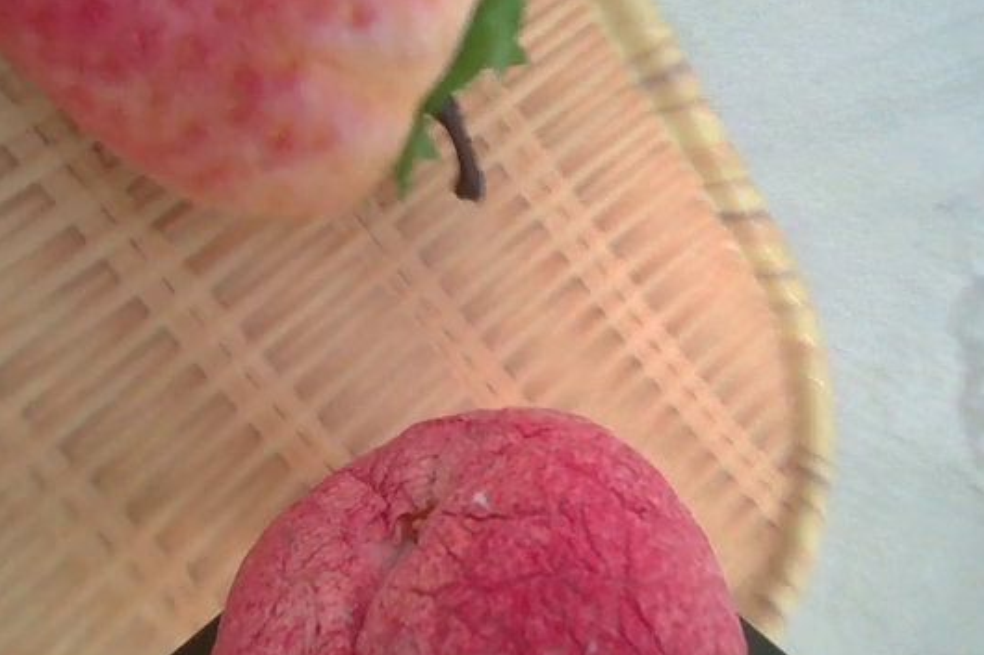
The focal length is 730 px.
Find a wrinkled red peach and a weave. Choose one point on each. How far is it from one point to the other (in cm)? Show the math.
Wrinkled red peach: at (472, 620), depth ≈ 6.6 cm
Weave: at (101, 416), depth ≈ 10.5 cm
Gap across the image ≈ 5.6 cm
Depth gap = 10.5 - 6.6 = 3.9 cm
Total distance = √(gap across the image² + depth gap²) = √(5.6² + 3.9²) = 6.8 cm
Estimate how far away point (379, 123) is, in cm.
8.4
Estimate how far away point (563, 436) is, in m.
0.080
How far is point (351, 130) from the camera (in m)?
0.083
